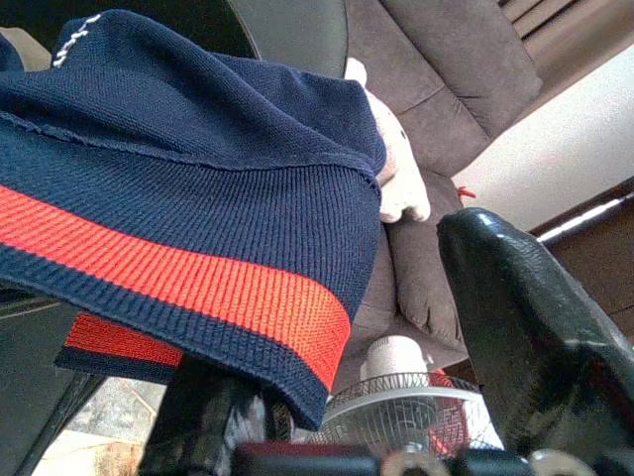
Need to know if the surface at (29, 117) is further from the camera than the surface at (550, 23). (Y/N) N
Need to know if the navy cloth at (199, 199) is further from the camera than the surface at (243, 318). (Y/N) Y
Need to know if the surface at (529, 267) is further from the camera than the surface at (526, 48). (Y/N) N
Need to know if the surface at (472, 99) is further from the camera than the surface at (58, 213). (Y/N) Y
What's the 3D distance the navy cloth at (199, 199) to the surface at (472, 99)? Approximately 43.1 inches
